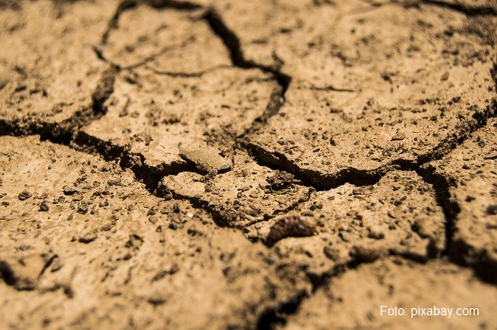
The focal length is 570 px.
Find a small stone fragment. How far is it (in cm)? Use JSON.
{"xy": [205, 159], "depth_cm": 29.5}
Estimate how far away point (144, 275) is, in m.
0.250
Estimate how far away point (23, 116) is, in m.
0.319
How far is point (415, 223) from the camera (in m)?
0.258
